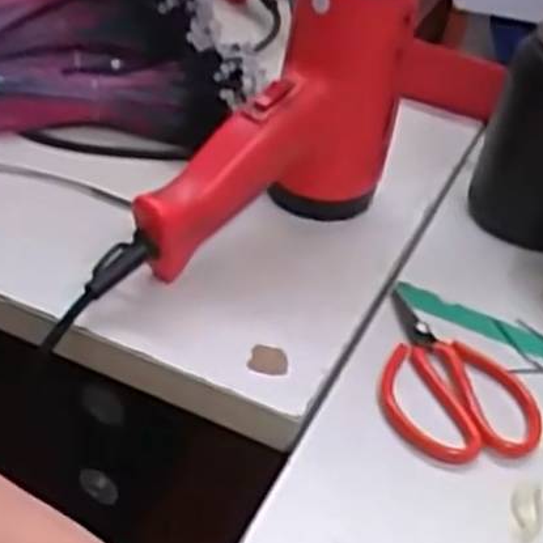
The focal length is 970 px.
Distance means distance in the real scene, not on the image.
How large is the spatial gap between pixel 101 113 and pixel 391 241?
0.217 meters

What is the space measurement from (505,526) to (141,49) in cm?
41.1

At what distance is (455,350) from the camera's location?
1.765ft

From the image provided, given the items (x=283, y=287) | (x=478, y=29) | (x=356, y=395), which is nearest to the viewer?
(x=356, y=395)

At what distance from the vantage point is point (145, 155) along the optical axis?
0.658m

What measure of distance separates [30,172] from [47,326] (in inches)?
5.77

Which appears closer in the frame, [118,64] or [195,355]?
[195,355]

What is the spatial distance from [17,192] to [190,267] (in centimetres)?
14.4

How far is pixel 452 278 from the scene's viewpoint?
598 millimetres

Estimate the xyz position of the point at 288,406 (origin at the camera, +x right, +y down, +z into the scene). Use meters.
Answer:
(0.008, 0.068, 0.489)

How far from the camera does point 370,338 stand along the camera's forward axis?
541 millimetres

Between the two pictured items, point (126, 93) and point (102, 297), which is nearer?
point (102, 297)

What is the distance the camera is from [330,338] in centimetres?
53.4

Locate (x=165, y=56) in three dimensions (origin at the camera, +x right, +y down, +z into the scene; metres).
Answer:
(-0.074, -0.149, 0.676)

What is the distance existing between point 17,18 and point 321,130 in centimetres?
24.1

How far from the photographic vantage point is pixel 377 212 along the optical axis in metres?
0.651

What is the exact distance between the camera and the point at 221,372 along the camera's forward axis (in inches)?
19.71

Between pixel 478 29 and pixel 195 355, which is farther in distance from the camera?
pixel 478 29

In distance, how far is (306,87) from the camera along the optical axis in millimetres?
564

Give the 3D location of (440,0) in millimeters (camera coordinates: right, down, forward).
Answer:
(132, -212, 782)

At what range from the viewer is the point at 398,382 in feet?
1.688

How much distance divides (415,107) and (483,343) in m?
0.277

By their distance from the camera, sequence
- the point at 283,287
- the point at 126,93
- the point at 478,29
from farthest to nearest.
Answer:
the point at 478,29
the point at 126,93
the point at 283,287
